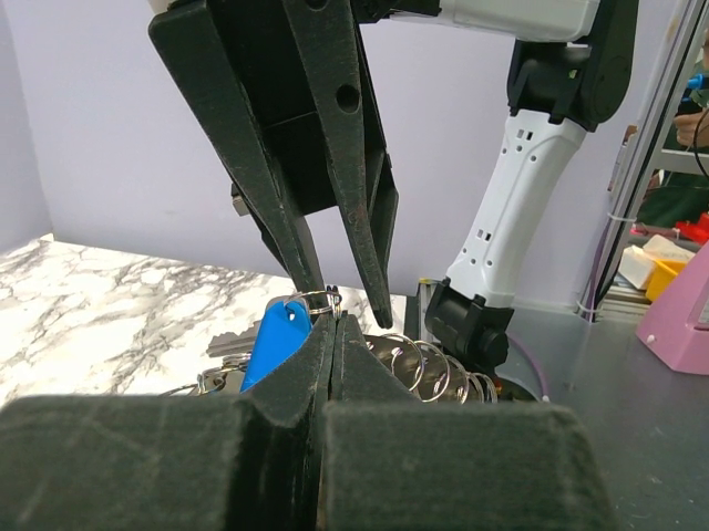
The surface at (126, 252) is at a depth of 864 mm.
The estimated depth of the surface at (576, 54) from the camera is 370 mm.
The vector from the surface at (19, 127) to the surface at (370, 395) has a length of 948 mm.
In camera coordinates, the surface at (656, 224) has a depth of 1273 mm.
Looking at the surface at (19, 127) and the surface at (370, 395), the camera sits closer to the surface at (370, 395).
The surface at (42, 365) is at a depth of 511 mm.
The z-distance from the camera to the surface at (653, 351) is 675 mm.
